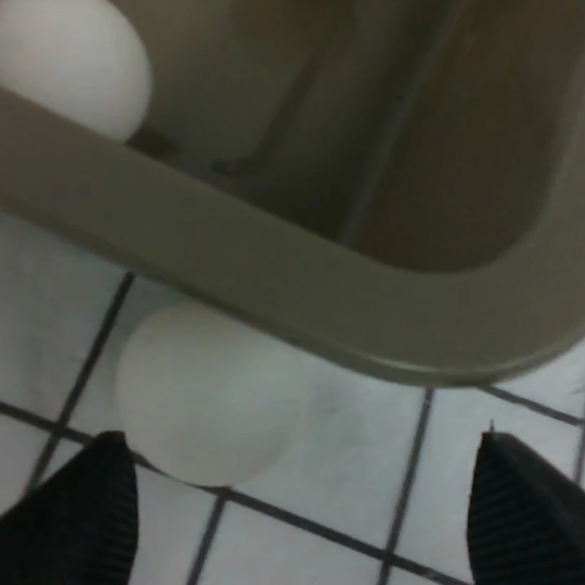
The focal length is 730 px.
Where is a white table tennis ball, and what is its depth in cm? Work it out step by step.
Pixel: (212, 391)
Edge pixels: (120, 359), (293, 439)
Size in pixels = √((293 − 120)² + (439 − 359)²) = 191 px
True size ≈ 4.5 cm
Distance = focal length × true size / size in pixels = 730 × 4.5 / 191 = 17.2 cm
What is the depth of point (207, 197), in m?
0.092
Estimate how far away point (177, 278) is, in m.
0.090
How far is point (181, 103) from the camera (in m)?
0.197
